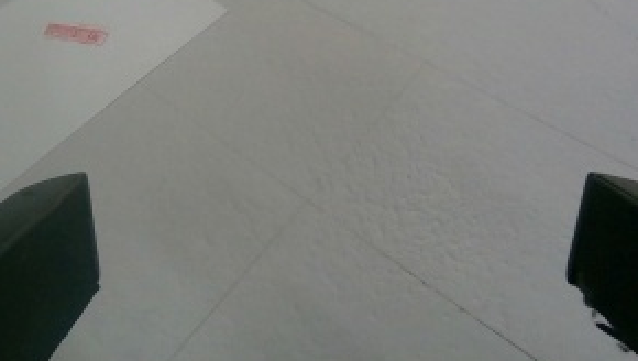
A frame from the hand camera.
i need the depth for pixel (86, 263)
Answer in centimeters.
8.6 cm
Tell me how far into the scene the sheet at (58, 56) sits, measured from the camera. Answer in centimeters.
23.2 cm
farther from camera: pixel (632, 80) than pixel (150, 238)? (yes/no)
Yes
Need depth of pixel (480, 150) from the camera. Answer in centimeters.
20.5 cm
